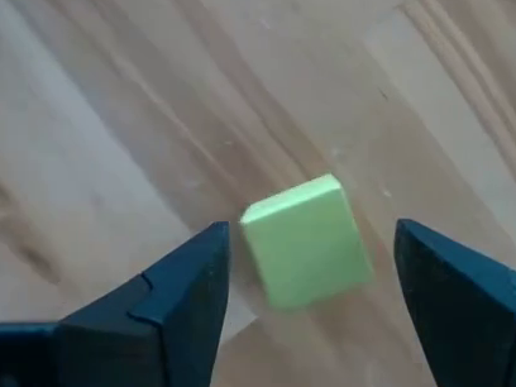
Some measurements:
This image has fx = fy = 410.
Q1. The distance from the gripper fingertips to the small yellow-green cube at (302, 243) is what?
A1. 0.3 inches

